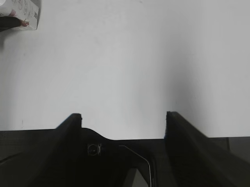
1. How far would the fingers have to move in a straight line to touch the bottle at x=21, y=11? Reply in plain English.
Distance from the claw tips to the bottle at x=21, y=11 is estimated at 347 mm.
